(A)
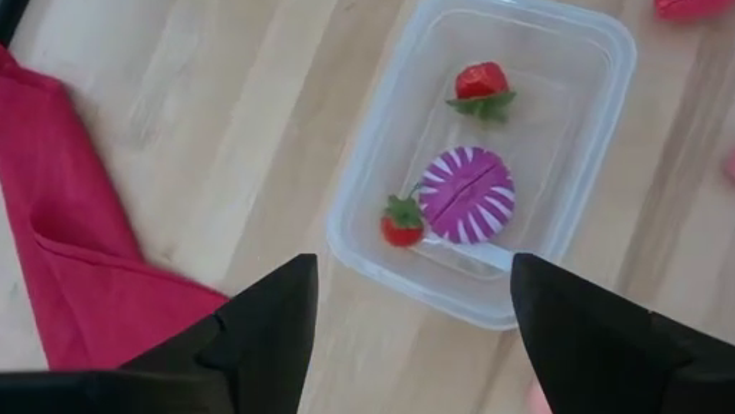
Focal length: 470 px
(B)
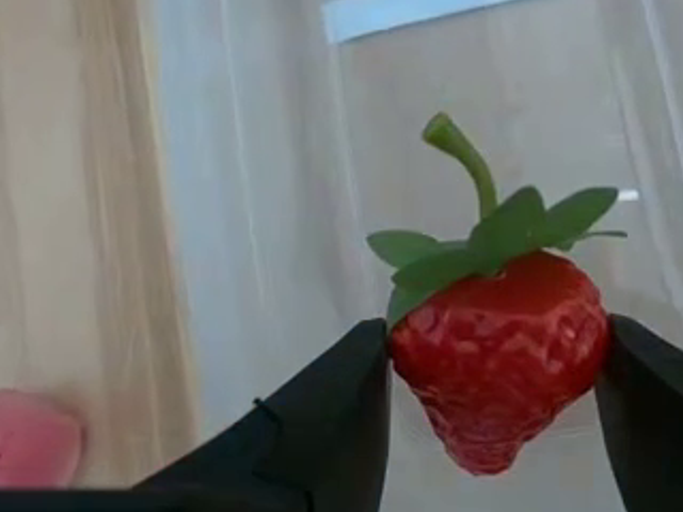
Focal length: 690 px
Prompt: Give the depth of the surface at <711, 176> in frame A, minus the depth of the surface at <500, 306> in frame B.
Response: 16.5 cm

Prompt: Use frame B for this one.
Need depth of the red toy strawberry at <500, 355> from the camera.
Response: roughly 8.9 cm

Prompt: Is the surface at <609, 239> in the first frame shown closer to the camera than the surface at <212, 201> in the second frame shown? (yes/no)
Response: no

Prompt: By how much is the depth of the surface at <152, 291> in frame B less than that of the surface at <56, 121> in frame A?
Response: 17.6 cm

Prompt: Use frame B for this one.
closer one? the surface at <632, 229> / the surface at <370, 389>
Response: the surface at <370, 389>

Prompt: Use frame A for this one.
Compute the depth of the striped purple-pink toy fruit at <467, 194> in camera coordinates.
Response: roughly 24.8 cm

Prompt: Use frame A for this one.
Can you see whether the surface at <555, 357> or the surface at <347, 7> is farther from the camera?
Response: the surface at <347, 7>

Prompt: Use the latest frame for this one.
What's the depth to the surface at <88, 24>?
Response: roughly 20.8 cm

